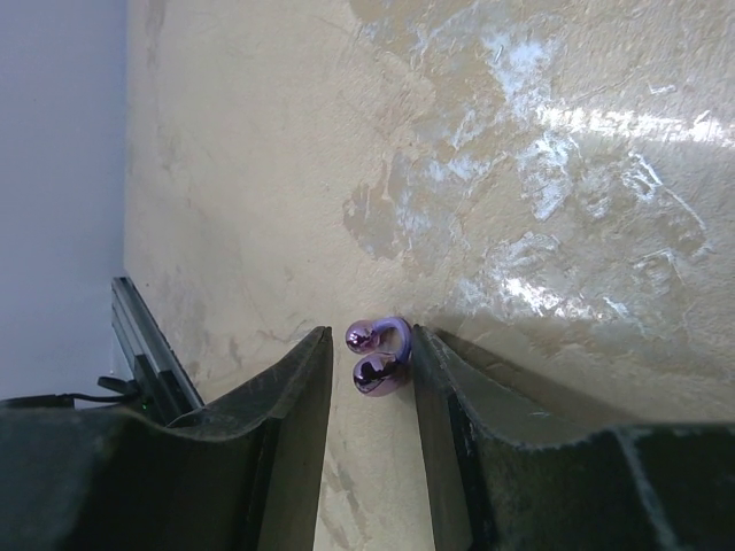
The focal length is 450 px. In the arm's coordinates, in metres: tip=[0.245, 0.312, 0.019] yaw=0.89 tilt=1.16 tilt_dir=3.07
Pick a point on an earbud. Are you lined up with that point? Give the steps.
Earbud: pixel (381, 372)
Going straight down, the gripper lands at: (397, 334)
Error right in the picture: about 0.002 m
Error up in the picture: about -0.012 m
Picture right, in the arm's axes = (cos(yaw), sin(yaw)) = (cos(0.89), sin(0.89)) = (0.629, 0.777)
Picture up, in the arm's axes = (-sin(yaw), cos(yaw)) = (-0.777, 0.629)
Move = error right * picture right + error up * picture up = 0.002 * (0.629, 0.777) + (-0.012) * (-0.777, 0.629) = (0.011, -0.006) m
Goal = tip + move = (0.245, 0.312) + (0.011, -0.006) = (0.256, 0.306) m
Distance to move = sqrt(0.011^2 + (-0.006)^2) = 0.013 m
Lined up (within 0.02 m)? 0.013 < 0.02, so yes
